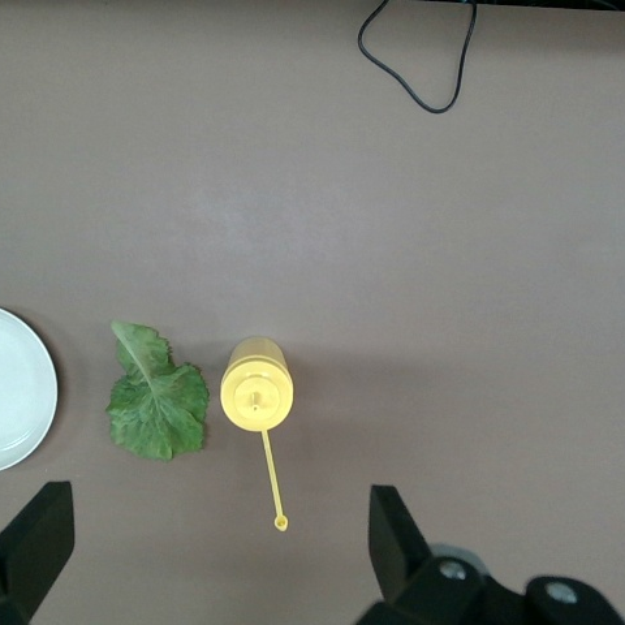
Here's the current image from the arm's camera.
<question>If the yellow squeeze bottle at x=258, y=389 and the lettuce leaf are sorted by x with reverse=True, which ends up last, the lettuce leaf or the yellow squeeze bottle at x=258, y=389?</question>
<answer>the lettuce leaf</answer>
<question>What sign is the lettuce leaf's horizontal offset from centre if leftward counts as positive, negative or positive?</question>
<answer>positive</answer>
